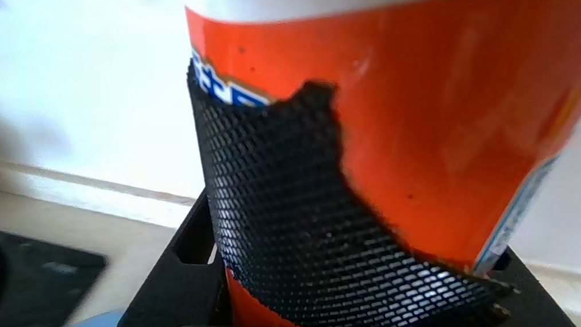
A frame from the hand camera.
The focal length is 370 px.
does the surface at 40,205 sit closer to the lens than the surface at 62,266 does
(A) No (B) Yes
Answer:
A
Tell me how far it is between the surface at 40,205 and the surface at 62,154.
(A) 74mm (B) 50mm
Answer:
A
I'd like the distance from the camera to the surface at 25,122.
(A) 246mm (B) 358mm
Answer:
B
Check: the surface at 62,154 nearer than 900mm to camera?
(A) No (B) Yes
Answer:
B
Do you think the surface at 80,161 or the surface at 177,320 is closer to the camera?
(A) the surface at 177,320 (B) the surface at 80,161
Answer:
A
